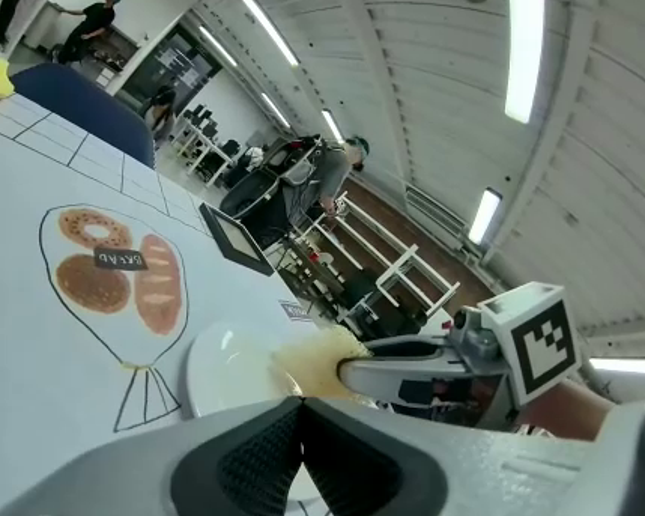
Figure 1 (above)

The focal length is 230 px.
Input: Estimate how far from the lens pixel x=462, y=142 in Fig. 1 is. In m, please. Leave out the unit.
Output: 2.47
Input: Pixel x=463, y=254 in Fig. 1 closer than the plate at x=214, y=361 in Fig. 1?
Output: no
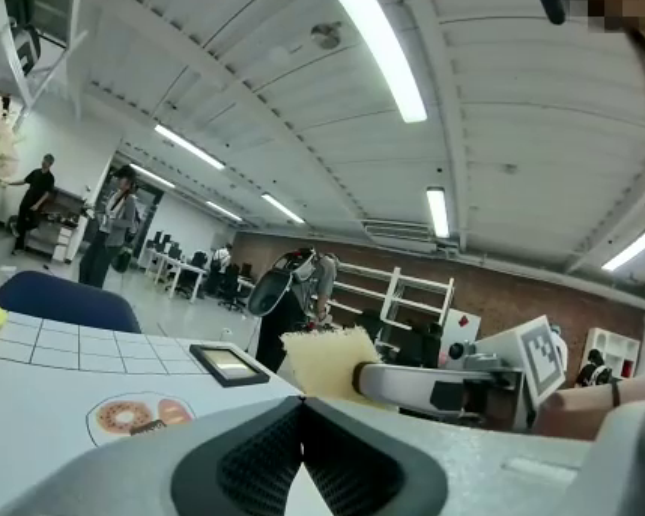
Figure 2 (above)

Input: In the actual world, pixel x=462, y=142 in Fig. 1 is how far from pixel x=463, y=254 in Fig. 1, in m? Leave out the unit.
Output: 2.13
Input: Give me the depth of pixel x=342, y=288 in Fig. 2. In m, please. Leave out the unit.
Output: 4.50
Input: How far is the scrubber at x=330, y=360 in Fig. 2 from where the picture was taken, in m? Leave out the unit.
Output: 0.15
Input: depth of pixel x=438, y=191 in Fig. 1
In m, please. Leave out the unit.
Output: 3.71
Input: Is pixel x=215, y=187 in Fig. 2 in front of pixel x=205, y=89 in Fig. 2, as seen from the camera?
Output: no
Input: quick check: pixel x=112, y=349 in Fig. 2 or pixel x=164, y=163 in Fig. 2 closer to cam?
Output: pixel x=112, y=349 in Fig. 2
